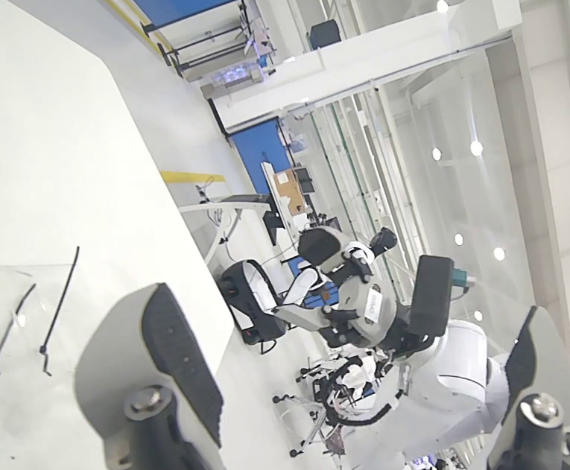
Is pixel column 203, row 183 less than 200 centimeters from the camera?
no
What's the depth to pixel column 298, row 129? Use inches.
about 260.0 inches
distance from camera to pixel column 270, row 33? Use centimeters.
about 575.2 centimeters
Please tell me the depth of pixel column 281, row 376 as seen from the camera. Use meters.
about 3.548 meters
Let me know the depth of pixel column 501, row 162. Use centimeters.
about 436.4 centimeters
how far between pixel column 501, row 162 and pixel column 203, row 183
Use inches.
about 143.9 inches
